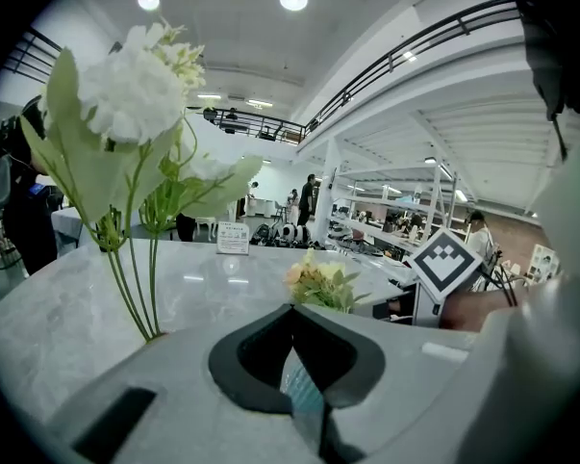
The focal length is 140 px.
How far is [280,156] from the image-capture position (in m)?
4.570

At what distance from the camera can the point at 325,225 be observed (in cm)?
300.9

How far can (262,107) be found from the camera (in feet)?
14.438

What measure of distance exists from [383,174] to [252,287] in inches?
93.49

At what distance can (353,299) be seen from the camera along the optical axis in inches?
9.99

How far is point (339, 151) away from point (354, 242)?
6.449 ft

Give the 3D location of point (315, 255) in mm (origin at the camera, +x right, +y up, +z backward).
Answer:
(120, -109, -657)

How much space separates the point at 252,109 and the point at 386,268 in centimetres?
630.9

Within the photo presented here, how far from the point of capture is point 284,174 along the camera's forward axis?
16.542ft

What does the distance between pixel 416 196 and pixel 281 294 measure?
1.705m

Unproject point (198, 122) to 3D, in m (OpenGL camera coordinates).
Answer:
(-2.077, 2.481, -2.523)

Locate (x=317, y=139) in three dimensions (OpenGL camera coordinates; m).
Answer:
(0.704, 2.371, -3.303)

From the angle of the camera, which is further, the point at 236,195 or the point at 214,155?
the point at 214,155

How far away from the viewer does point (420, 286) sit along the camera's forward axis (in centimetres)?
12.3

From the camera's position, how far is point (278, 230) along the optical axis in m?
2.941

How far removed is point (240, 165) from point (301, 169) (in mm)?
5510

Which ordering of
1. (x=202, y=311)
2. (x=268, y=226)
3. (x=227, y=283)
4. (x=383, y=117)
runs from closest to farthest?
(x=202, y=311)
(x=227, y=283)
(x=383, y=117)
(x=268, y=226)

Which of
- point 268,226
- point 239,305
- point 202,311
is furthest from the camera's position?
point 268,226

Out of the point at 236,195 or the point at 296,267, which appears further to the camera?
the point at 296,267

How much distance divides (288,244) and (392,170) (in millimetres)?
1994

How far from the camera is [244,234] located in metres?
0.539

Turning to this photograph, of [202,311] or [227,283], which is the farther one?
[227,283]

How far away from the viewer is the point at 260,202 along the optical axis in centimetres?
505.8
